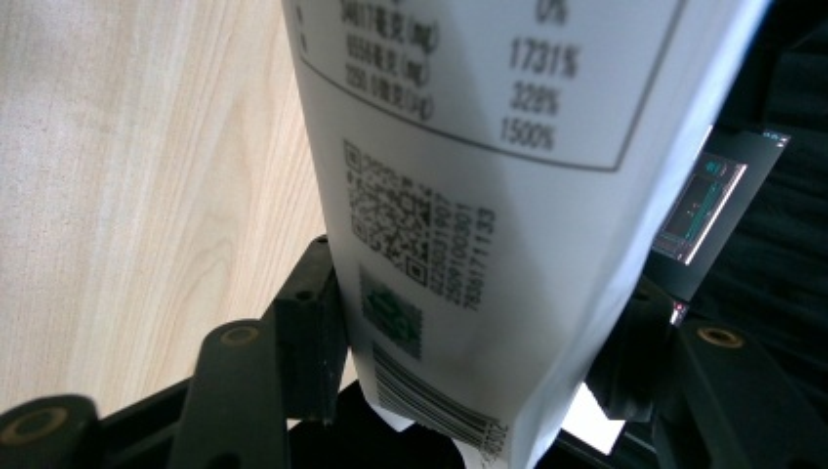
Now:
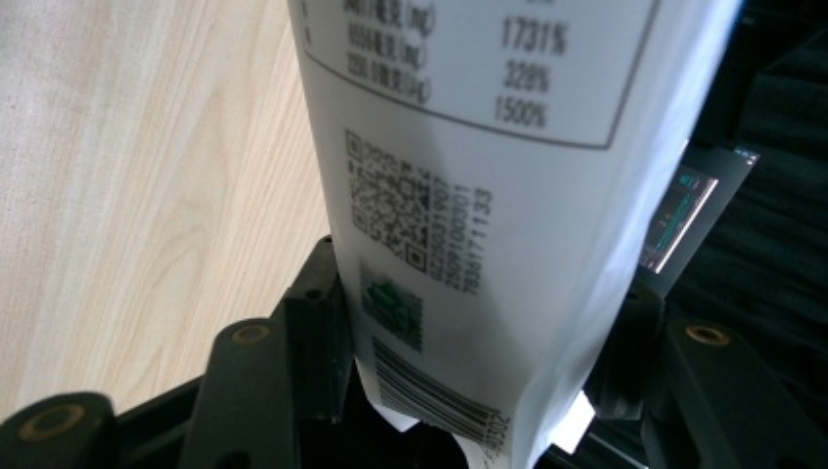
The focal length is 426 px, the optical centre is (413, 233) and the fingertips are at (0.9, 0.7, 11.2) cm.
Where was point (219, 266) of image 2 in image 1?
[247, 279]
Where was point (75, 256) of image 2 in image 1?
[108, 275]
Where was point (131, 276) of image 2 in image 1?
[163, 292]
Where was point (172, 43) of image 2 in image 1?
[193, 58]
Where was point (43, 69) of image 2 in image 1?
[71, 91]
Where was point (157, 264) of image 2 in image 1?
[186, 279]
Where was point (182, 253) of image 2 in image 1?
[210, 266]
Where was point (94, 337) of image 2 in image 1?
[130, 353]
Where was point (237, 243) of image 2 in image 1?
[263, 254]
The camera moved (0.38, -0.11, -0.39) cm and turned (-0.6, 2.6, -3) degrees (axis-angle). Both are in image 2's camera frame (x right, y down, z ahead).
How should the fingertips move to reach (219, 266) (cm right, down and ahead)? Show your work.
Match in image 1: (247, 279)
Lens distortion: small
Without the rotation = (247, 279) rotated by (0.6, -2.6, 3) degrees = (222, 266)
Disparity in x = 222 - 219 = 3 px, too small to triangulate
Depth: about 25.8 cm
Right of the camera = (x - centre x) * depth / focal length = (219 - 413) * 25.8 / 426 = -11.7 cm
Down from the camera = (y - centre y) * depth / focal length = (266 - 233) * 25.8 / 426 = 2.0 cm
From the fingertips = (right, down, depth) - fingertips = (-11.7, 2.0, 25.8) - (0.9, 0.7, 11.2) = (-12.6, 1.3, 14.6) cm
Would the fingertips close on that exact spot? no
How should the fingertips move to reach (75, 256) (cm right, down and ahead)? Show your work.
Match in image 1: (108, 275)
Lens distortion: small
Without the rotation = (108, 275) rotated by (0.6, -2.6, 3) degrees = (76, 255)
Disparity in x = 76 - 75 = 1 px, too small to triangulate
Depth: about 17.7 cm
Right of the camera: about -14.2 cm
Down from the camera: about 1.0 cm
From the fingertips = (right, down, depth) - fingertips = (-14.2, 1.0, 17.7) - (0.9, 0.7, 11.2) = (-15.1, 0.3, 6.5) cm
Would the fingertips close on that exact spot? no
